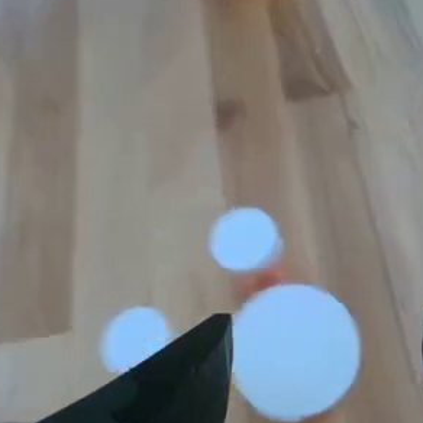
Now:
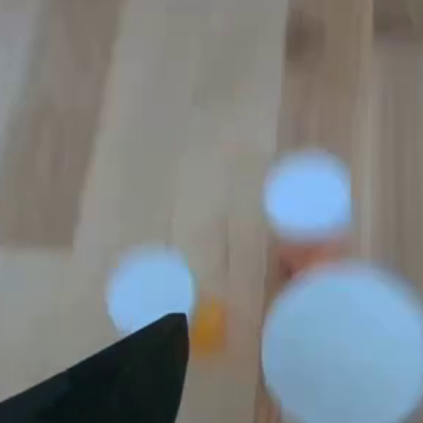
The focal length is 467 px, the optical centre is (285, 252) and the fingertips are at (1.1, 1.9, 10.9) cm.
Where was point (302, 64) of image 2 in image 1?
[230, 133]
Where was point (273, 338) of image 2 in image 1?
[234, 351]
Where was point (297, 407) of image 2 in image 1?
[263, 401]
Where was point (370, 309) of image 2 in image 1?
[305, 315]
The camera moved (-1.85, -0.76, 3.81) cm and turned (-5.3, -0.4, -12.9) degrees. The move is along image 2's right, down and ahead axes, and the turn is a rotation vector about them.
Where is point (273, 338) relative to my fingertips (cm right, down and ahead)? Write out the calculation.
In image 1: (234, 351)
Lens distortion: small
With the camera's turn undone = (234, 351) rotated by (5.3, 0.4, 12.9) degrees = (222, 294)
Disparity in x = 222 - 273 = -51 px
Pixels from centre = 222 - 285 = -63 px
Depth = (focal length * move right - pixels from centre * move ahead) / disparity = (467 * (-1.85) - (-63) * 3.81) / (-51) = (-863.95 - (-240.03)) / (-51) = -623.92 / (-51) = 12.2 cm
Right of the camera = (x - centre x) * depth / focal length = (273 - 285) * 12.2 / 467 = -0.3 cm
Down from the camera = (y - centre y) * depth / focal length = (338 - 252) * 12.2 / 467 = 2.2 cm
Offset = (right, down, depth) - fingertips = (-0.3, 2.2, 12.2) - (1.1, 1.9, 10.9) = (-1.4, 0.3, 1.3) cm
Between the fingers? maybe
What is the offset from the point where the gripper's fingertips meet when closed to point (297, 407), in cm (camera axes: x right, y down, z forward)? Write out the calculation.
In image 1: (263, 401)
Lens distortion: small
With the camera's turn undone = (263, 401) rotated by (5.3, 0.4, 12.9) degrees = (240, 347)
Disparity in y = 347 - 407 = -60 px
Pixels from centre = 347 - 252 = 95 px
Depth = (focal length * move down - pixels from centre * move ahead) / disparity = (467 * (-0.76) - 95 * 3.81) / (-60) = (-354.92 - 361.95) / (-60) = -716.87 / (-60) = 11.9 cm
Right of the camera = (x - centre x) * depth / focal length = (297 - 285) * 11.9 / 467 = 0.3 cm
Down from the camera = (y - centre y) * depth / focal length = (407 - 252) * 11.9 / 467 = 3.9 cm
Offset = (right, down, depth) - fingertips = (0.3, 3.9, 11.9) - (1.1, 1.9, 10.9) = (-0.8, 2.0, 1.0) cm
Between the fingers? no
